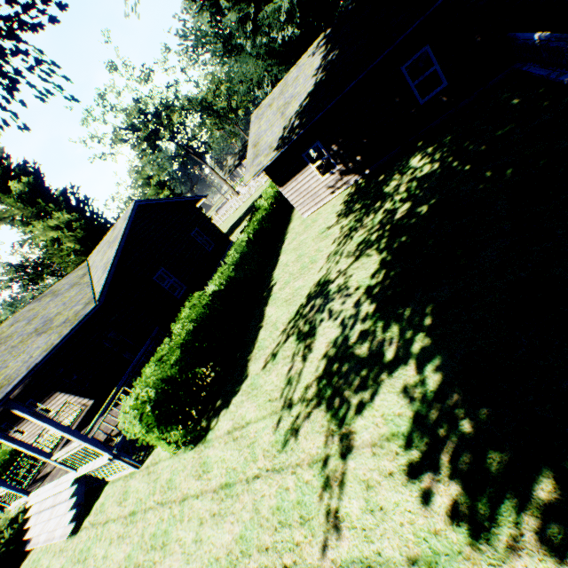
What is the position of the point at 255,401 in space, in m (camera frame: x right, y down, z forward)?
(-0.76, 3.11, 7.50)

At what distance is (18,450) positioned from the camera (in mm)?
22438

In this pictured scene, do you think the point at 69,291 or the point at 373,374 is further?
the point at 69,291

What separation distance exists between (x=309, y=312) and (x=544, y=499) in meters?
6.19

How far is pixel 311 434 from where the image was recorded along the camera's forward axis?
5520 mm

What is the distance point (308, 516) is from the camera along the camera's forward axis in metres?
4.47

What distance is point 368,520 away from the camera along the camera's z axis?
12.7ft

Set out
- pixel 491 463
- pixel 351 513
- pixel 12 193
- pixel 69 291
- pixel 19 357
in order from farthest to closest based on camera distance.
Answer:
1. pixel 12 193
2. pixel 69 291
3. pixel 19 357
4. pixel 351 513
5. pixel 491 463

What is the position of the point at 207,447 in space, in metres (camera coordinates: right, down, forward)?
(-2.05, 4.38, 7.59)

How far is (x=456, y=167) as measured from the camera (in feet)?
27.7

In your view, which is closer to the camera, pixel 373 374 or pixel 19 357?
pixel 373 374

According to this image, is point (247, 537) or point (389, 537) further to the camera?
point (247, 537)

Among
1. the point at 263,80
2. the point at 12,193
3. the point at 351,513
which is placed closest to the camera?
the point at 351,513

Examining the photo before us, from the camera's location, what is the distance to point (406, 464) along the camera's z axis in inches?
158

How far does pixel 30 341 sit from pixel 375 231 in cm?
1228

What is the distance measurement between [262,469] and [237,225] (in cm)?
2975

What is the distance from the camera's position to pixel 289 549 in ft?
14.2

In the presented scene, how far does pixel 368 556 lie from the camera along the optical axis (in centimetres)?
360

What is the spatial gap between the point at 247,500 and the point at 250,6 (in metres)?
27.8

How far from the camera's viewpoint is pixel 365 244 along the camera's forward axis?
9.12 metres

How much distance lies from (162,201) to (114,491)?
13.9 m

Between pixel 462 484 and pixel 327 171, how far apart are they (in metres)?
18.7

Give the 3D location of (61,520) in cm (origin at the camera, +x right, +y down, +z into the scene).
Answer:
(-777, 826, 992)
